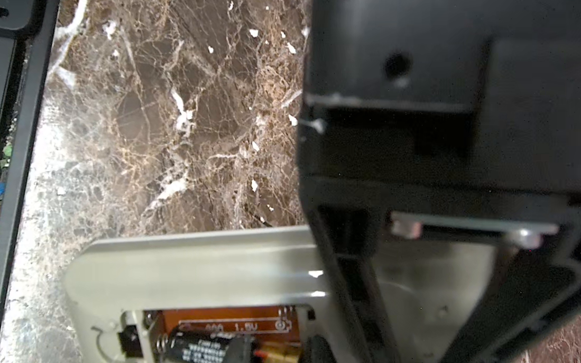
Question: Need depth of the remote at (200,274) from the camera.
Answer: 4.0 inches

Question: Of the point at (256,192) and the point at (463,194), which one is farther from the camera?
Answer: The point at (256,192)

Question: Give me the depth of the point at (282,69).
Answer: 10.5 inches

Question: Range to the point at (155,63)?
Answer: 9.2 inches

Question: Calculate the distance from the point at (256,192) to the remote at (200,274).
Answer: 5.7 inches

